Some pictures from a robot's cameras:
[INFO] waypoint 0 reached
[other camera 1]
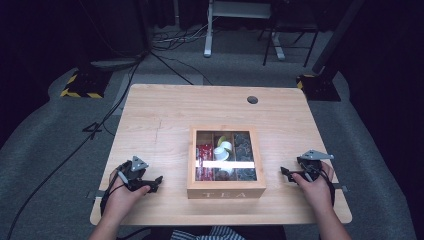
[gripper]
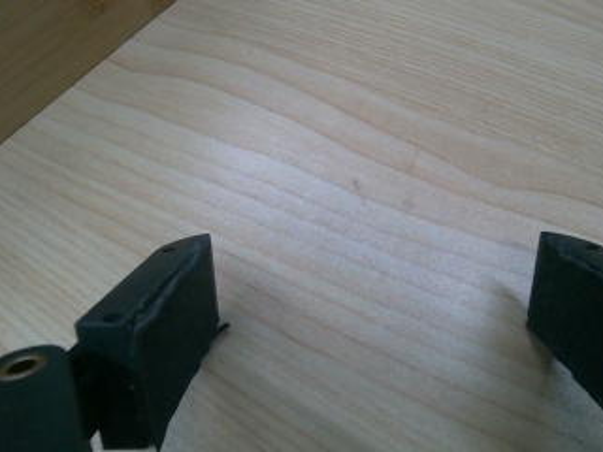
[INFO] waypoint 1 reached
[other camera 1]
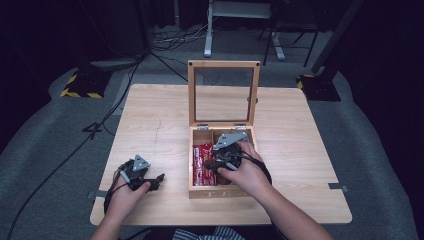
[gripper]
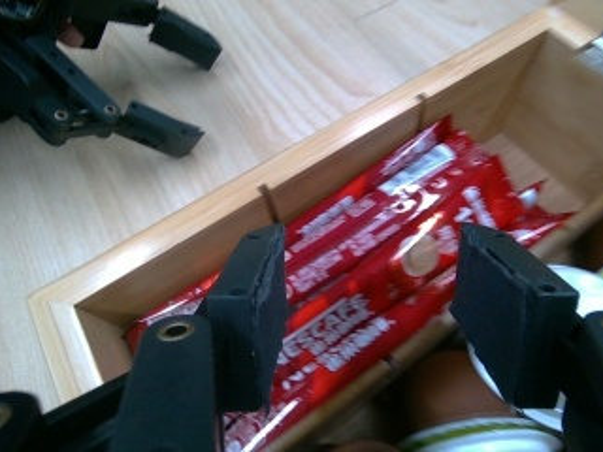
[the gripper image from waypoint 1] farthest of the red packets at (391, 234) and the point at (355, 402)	The red packets at (391, 234)
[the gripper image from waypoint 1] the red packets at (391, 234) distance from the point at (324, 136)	4 centimeters
